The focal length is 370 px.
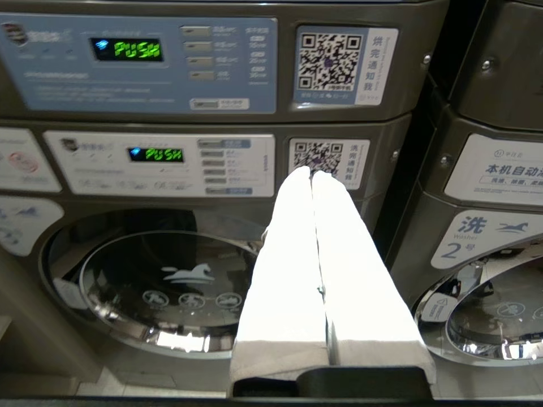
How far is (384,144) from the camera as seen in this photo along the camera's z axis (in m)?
0.47

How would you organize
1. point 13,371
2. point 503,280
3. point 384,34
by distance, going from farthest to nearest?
point 13,371 > point 503,280 > point 384,34

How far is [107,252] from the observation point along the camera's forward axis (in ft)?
2.17

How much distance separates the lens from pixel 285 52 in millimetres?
376

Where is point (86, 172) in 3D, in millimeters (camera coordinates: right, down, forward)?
(-245, -42, 497)

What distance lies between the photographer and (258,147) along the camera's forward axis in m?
0.46

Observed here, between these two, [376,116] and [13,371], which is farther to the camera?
[13,371]

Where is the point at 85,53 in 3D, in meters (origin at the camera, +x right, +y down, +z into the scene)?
(-0.187, -0.151, 0.377)

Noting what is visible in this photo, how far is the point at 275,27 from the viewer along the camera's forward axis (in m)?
0.36

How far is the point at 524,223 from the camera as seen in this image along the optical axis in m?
0.54

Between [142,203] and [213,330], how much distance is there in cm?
42.6

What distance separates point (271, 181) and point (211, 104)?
13.7 cm

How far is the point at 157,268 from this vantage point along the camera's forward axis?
2.275 ft

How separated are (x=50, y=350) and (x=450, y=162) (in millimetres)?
1070

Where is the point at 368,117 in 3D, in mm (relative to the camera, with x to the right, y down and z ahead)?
(114, -101, 435)

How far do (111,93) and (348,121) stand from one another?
0.27 meters

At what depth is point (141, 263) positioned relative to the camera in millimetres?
685

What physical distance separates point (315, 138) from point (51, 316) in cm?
78.4

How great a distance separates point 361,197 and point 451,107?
6.52 inches

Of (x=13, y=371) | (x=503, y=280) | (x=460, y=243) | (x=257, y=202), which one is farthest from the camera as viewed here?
(x=13, y=371)

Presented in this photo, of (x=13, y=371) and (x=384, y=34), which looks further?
(x=13, y=371)

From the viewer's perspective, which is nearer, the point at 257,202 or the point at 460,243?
the point at 257,202

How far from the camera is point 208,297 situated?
752mm
